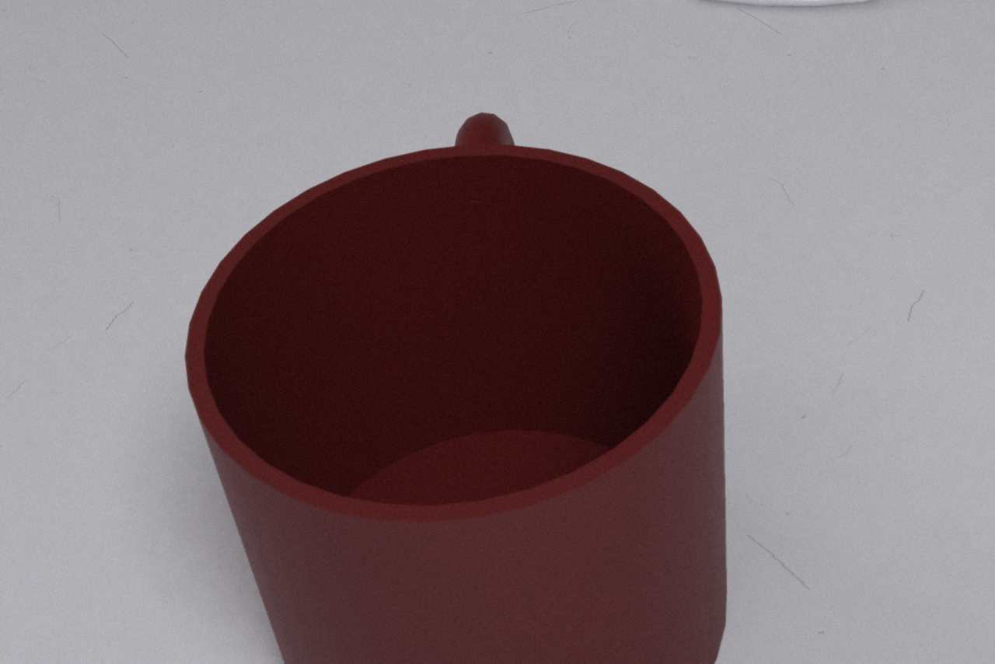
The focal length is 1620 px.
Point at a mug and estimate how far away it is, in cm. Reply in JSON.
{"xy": [473, 393], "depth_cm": 32.6}
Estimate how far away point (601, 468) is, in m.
0.229
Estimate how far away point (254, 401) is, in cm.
28.4
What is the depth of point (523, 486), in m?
0.323
